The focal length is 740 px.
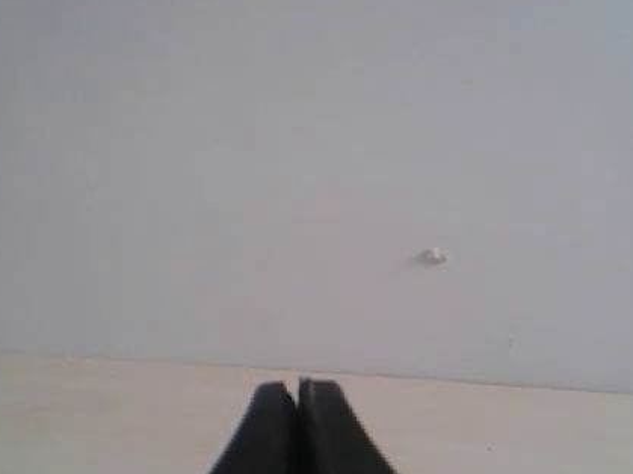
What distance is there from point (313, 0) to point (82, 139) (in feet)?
0.71

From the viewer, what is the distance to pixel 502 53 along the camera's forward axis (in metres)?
0.59

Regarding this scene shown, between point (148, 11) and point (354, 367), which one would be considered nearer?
point (148, 11)

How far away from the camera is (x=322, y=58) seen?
0.58 meters

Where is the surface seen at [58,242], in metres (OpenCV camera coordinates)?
(-0.223, 0.005, 0.636)

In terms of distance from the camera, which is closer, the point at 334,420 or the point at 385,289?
the point at 334,420

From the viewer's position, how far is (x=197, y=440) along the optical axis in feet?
1.88

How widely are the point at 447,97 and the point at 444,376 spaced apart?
263 mm

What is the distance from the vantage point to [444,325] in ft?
2.23

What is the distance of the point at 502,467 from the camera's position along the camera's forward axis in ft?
1.89

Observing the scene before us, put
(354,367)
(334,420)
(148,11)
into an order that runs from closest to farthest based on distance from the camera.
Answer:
1. (334,420)
2. (148,11)
3. (354,367)

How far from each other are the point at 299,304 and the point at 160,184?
0.16m

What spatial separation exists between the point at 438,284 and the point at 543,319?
101mm

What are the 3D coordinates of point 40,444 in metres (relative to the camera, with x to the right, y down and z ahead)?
(-0.206, 0.155, 0.550)

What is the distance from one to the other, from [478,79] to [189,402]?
356 mm

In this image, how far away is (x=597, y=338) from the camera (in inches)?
27.06

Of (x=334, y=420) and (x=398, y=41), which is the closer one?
(x=334, y=420)

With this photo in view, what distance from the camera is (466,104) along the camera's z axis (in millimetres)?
601

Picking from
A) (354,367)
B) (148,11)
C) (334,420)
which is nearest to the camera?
(334,420)

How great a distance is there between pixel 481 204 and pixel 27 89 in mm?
381

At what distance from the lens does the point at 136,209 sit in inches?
24.68

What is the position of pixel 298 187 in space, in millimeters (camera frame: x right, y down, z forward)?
(-15, -41, 623)

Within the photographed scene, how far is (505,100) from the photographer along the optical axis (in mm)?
600
